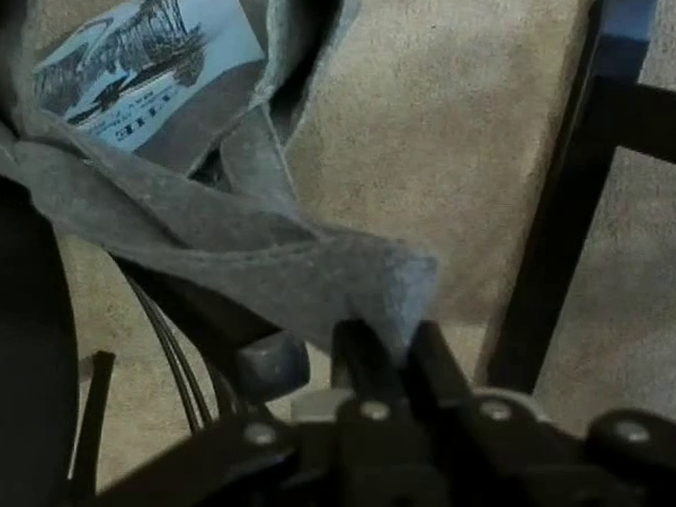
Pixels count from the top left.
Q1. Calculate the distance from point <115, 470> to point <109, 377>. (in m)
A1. 0.21 metres

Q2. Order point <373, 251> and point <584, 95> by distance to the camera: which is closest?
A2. point <373, 251>

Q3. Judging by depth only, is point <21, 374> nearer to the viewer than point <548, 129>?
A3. yes

